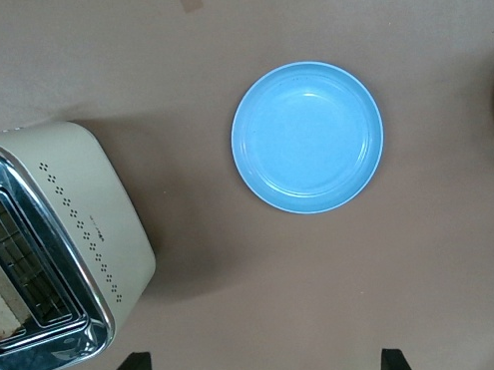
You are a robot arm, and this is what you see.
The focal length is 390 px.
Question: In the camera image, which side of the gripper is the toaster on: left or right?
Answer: Left

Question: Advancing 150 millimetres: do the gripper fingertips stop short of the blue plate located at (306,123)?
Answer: Yes

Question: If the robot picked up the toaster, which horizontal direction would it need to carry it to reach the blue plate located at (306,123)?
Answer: Right

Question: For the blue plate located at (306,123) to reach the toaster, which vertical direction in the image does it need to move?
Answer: Down

